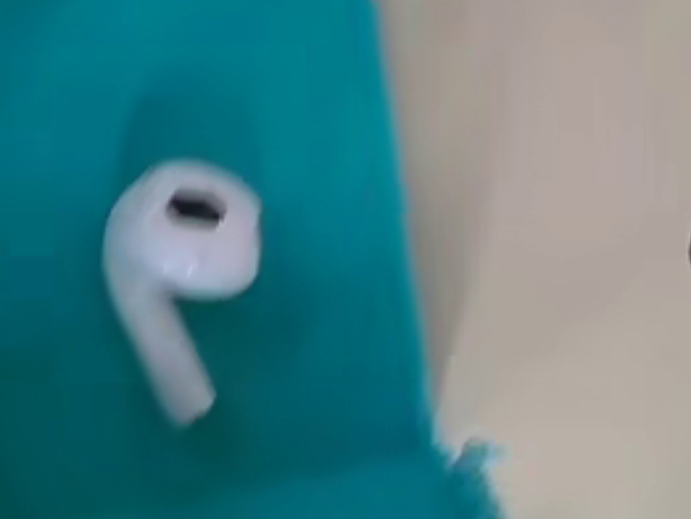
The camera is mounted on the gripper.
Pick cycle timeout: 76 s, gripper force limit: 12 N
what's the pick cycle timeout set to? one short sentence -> The pick cycle timeout is 76 s.
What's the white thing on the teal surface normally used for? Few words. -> listening to audio
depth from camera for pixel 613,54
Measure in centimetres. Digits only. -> 17.5
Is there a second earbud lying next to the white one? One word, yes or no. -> No
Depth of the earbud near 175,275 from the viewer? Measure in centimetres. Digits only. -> 14.7
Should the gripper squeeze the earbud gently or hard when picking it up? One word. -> Gently
